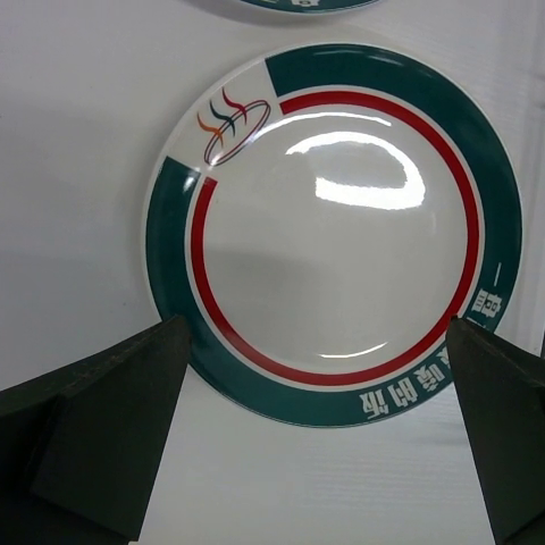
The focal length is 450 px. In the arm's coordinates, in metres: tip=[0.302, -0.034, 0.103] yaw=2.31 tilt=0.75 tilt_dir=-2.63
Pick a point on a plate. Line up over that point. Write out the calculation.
Plate: at (333, 209)
Where the gripper would land: (285, 283)
Gap right in the picture ≈ 0.026 m
Gap up in the picture ≈ 0.039 m
Picture right, in the arm's axes = (cos(yaw), sin(yaw)) = (cos(2.31), sin(2.31)) = (-0.674, 0.739)
Picture up, in the arm's axes = (-sin(yaw), cos(yaw)) = (-0.739, -0.674)
Move = gap right × picture right + gap up × picture up = 0.026 × (-0.674, 0.739) + 0.039 × (-0.739, -0.674) = (-0.046, -0.007) m
Goal = tip + move = (0.302, -0.034) + (-0.046, -0.007) = (0.256, -0.041) m
Length of the move = √((-0.046)² + (-0.007)²) = 0.047 m
Lined up to begin with (within 0.02 m)? 0.047 ≥ 0.02, so no
